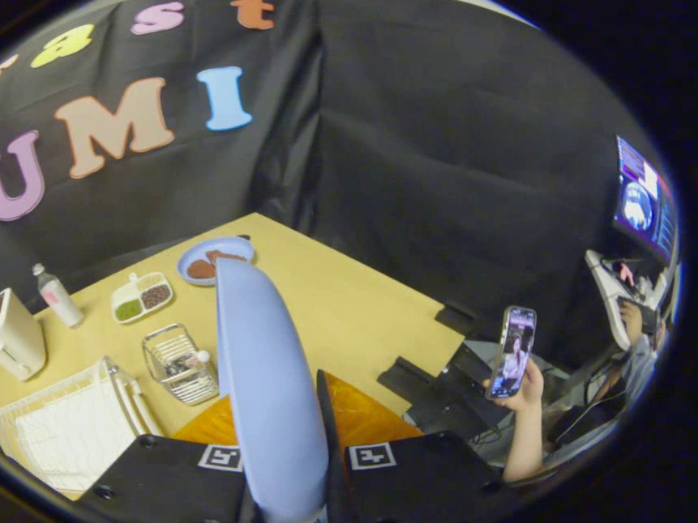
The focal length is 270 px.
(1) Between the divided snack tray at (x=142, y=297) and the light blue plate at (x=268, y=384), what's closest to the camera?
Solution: light blue plate
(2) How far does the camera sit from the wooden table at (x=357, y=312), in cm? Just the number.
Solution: 52.5
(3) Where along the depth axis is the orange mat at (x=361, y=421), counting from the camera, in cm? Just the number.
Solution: 8.6
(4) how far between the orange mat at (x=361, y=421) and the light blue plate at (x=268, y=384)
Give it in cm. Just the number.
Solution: 4.3
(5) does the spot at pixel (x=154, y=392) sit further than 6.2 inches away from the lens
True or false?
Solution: True.
